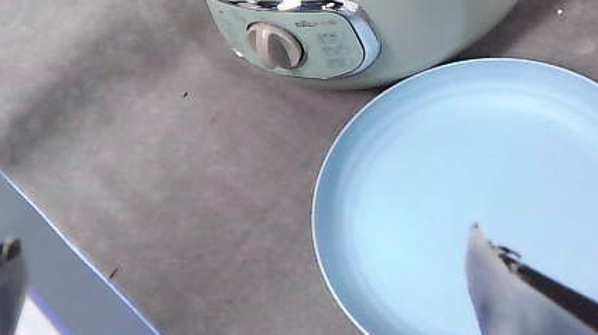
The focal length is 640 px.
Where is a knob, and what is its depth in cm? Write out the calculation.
Location: (279, 50)
Edge pixels: (252, 24), (295, 67)
Span in pixels = √((295 − 252)² + (67 − 24)²) = 61 px
True span ≈ 4.0 cm
Depth = focal length × true span ÷ span in pixels = 640 × 4.0 ÷ 61 = 42.0 cm
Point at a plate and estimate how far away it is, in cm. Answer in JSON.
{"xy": [520, 149], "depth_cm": 39.8}
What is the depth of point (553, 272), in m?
0.356
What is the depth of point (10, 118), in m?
0.611
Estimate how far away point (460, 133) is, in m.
0.418
